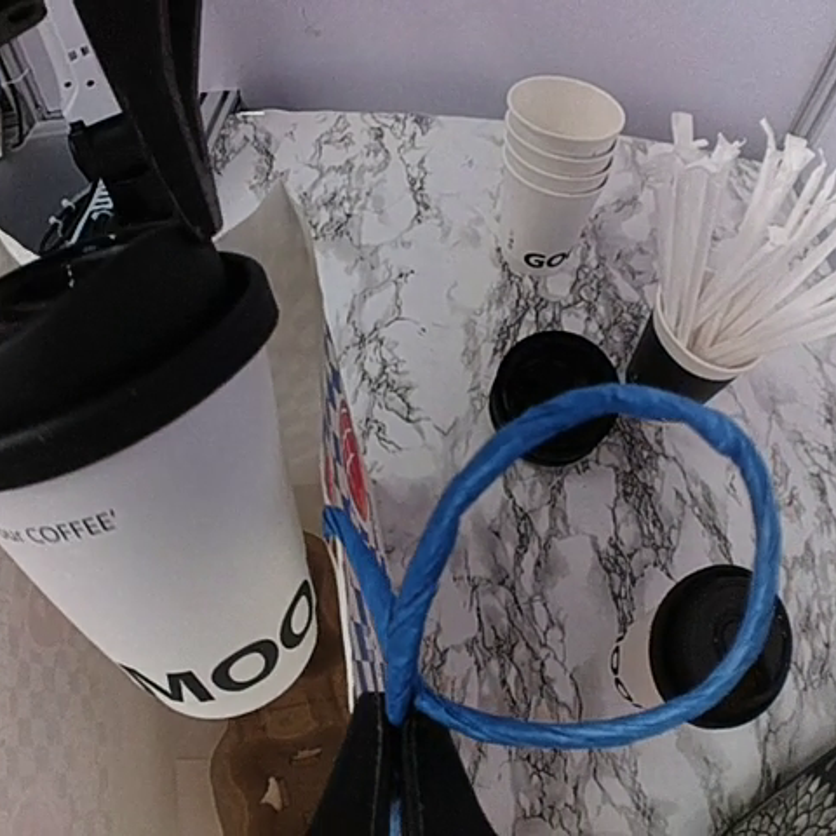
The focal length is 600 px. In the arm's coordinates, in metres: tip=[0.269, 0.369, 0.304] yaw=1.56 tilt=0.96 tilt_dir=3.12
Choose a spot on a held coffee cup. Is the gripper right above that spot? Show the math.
Held coffee cup: at (133, 525)
Going straight down, the gripper lands at: (380, 716)
Offset right in the image ≈ -0.048 m
Offset up in the image ≈ 0.032 m
Image right, in the arm's axes = (cos(yaw), sin(yaw)) = (cos(1.56), sin(1.56)) = (0.011, 1.000)
Image up, in the arm's axes = (-sin(yaw), cos(yaw)) = (-1.000, 0.011)
Move = offset right × image right + offset up × image up = -0.048 × (0.011, 1.000) + 0.032 × (-1.000, 0.011) = (-0.033, -0.048) m
New position = tip + move = (0.269, 0.369) + (-0.033, -0.048) = (0.236, 0.321) m
Length of the move = √((-0.033)² + (-0.048)²) = 0.058 m
Lined up (within 0.02 m)? 0.058 ≥ 0.02, so no
